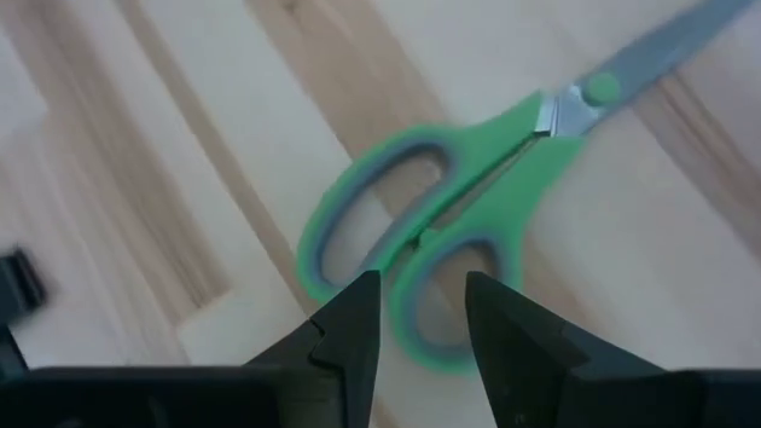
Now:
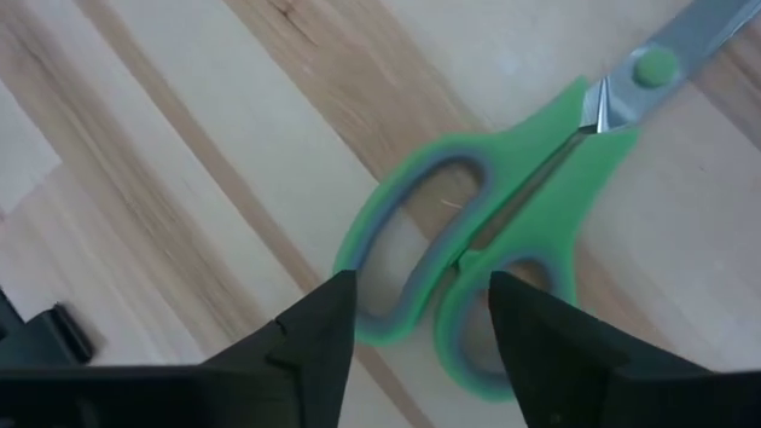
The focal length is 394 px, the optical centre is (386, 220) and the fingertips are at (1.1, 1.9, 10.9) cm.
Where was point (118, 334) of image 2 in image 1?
[76, 284]
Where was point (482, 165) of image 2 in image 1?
[448, 153]
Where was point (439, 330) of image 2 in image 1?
[393, 301]
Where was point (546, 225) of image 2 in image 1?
[499, 213]
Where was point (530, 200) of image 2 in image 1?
[488, 189]
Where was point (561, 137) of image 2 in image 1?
[518, 137]
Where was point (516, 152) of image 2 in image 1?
[480, 145]
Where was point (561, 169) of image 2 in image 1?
[516, 164]
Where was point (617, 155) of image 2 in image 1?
[565, 159]
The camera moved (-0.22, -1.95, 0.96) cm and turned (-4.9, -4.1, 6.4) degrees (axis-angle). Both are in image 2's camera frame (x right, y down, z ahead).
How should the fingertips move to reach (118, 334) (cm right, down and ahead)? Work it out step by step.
Same point in image 1: (76, 284)
Lens distortion: small
Corrected for the turn = (76, 284) rotated by (4.9, 4.1, -6.4) degrees = (129, 278)
Shift in y = 278 - 334 = -56 px
Pixels from centre = 278 - 220 = 58 px
Depth = (focal length · move down - pixels from centre · move ahead) / shift = (394 · (-1.95) - 58 · 0.96) / (-56) = (-768.3 - 55.68) / (-56) = -823.98 / (-56) = 14.7 cm
Right of the camera = (x - centre x) · depth / focal length = (118 - 386) · 14.7 / 394 = -10.0 cm
Down from the camera = (y - centre y) · depth / focal length = (334 - 220) · 14.7 / 394 = 4.3 cm
Offset = (right, down, depth) - fingertips = (-10.0, 4.3, 14.7) - (1.1, 1.9, 10.9) = (-11.1, 2.4, 3.8) cm
Would closing now pinch that exact spot? no
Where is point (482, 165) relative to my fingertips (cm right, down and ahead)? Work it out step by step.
Same point in image 1: (448, 153)
Lens distortion: small
Corrected for the turn = (448, 153) rotated by (4.9, 4.1, -6.4) degrees = (469, 108)
Shift in y = 108 - 165 = -57 px
Pixels from centre = 108 - 220 = -112 px
Depth = (focal length · move down - pixels from centre · move ahead) / shift = (394 · (-1.95) - (-112) · 0.96) / (-57) = (-768.3 - (-107.52)) / (-57) = -660.78 / (-57) = 11.6 cm
Right of the camera = (x - centre x) · depth / focal length = (482 - 386) · 11.6 / 394 = 2.8 cm
Down from the camera = (y - centre y) · depth / focal length = (165 - 220) · 11.6 / 394 = -1.6 cm
Offset = (right, down, depth) - fingertips = (2.8, -1.6, 11.6) - (1.1, 1.9, 10.9) = (1.7, -3.5, 0.7) cm
Would closing now pinch that exact spot? no
